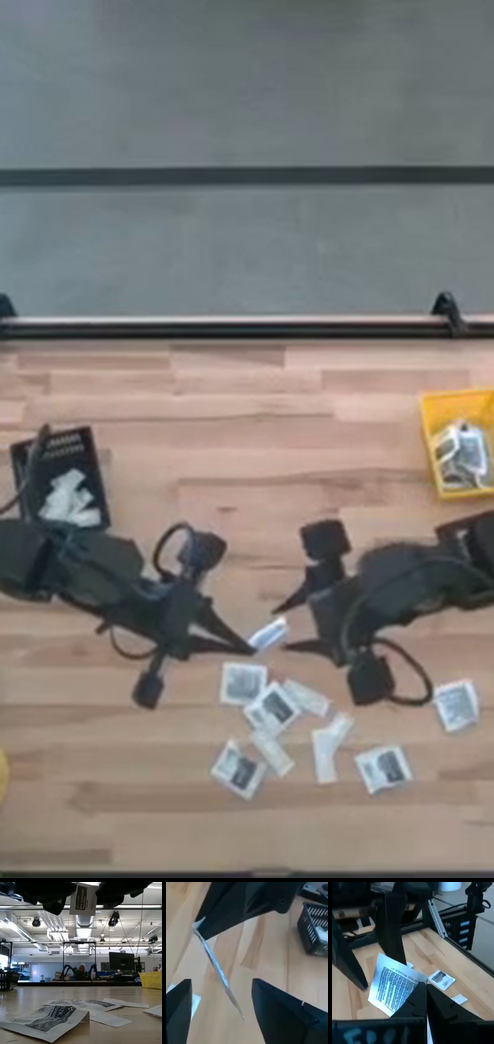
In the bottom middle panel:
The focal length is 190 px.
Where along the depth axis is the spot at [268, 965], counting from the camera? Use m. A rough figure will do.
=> Approximately 0.36m.
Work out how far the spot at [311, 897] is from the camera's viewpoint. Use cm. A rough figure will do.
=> I'd say 54cm.
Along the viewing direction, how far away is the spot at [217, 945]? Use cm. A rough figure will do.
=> Approximately 35cm.
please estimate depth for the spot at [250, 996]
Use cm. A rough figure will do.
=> 31cm.
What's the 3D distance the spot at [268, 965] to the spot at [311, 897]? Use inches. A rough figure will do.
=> I'd say 11in.
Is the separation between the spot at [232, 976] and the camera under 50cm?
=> Yes
